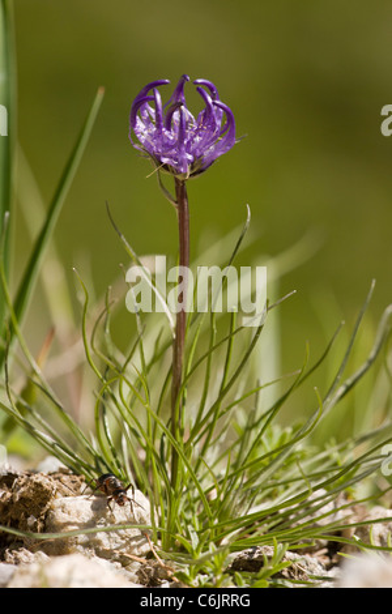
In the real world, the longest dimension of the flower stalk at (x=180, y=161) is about 8.1 cm.
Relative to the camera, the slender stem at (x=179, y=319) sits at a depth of 21.5 cm.
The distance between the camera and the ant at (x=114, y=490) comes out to 21.3 cm.
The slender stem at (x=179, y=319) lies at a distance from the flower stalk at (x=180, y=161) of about 3.1 cm.
